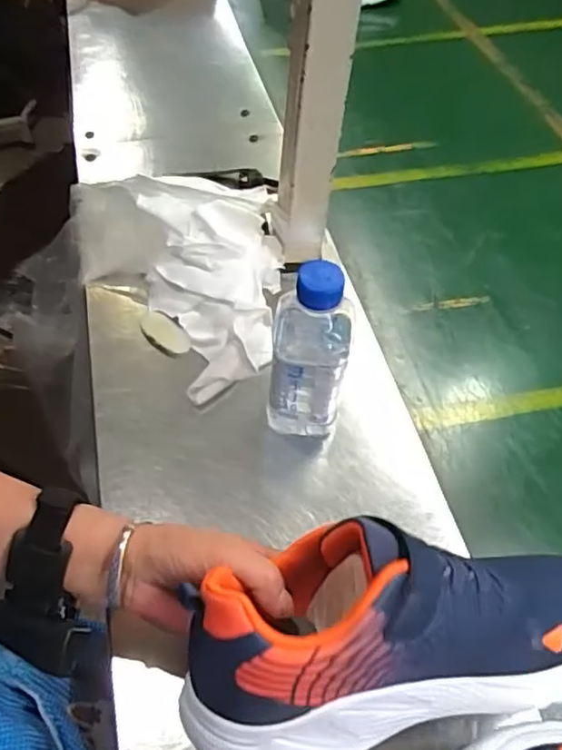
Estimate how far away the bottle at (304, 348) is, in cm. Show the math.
Endpoints: (317, 259), (304, 436)
Physical size ≈ 13.8 cm
Apparent size = √((317 - 304)² + (436 - 259)²) = 177 px
Focal length ≈ 630 px
Distance from the camera = focal length × physical size / apparent size = 630 × 13.8 / 177 = 49.1 cm
